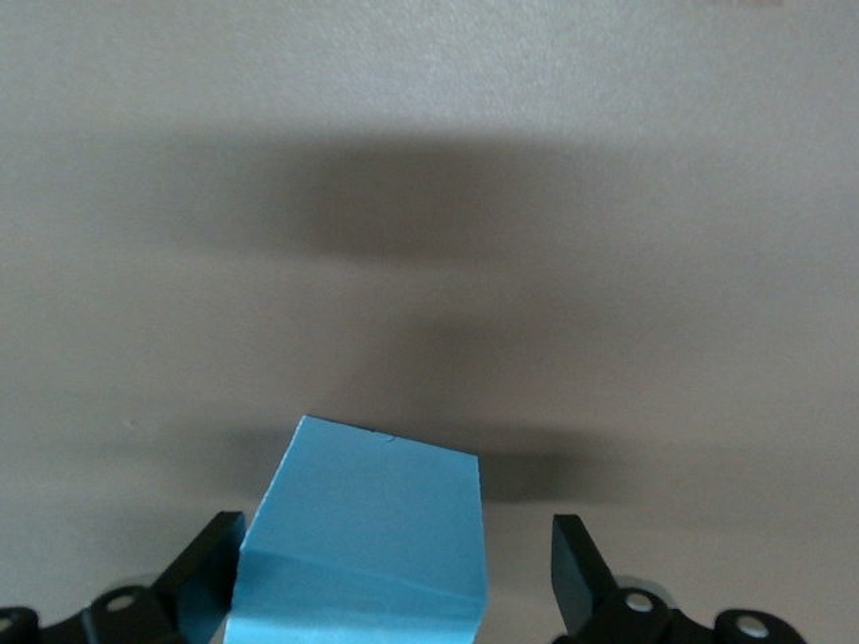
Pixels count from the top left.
Question: Quick one: fingertip distance to the blue block seen at (363, 538)? Measure in metres.
Answer: 0.035

